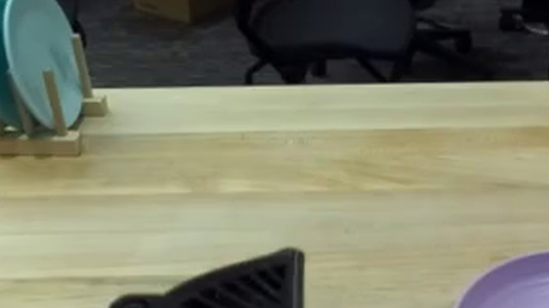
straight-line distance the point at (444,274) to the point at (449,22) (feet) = 9.4
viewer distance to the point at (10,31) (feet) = 1.8
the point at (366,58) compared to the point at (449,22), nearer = point at (366,58)
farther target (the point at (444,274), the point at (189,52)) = point at (189,52)
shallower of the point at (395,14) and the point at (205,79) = point at (395,14)
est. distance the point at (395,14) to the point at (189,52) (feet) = 4.1
